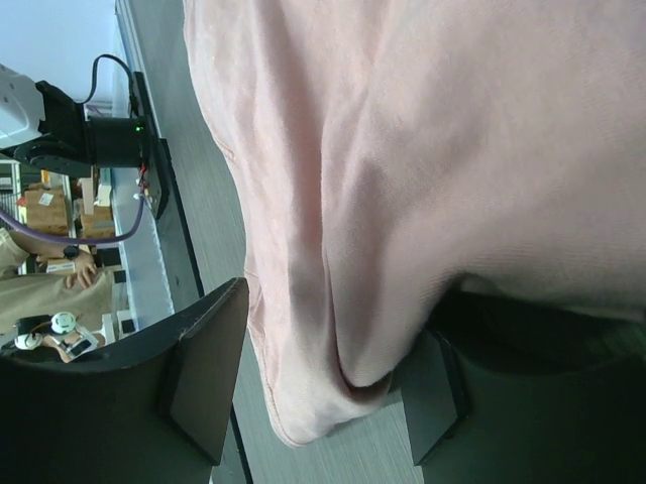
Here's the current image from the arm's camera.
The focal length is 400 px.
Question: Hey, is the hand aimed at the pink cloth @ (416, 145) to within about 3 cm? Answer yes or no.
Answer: No

